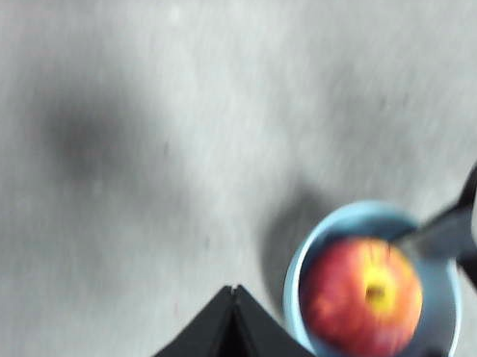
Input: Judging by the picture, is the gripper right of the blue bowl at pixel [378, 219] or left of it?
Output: left
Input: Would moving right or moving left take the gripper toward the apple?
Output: right
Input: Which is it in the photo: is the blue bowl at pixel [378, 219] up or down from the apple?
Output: up
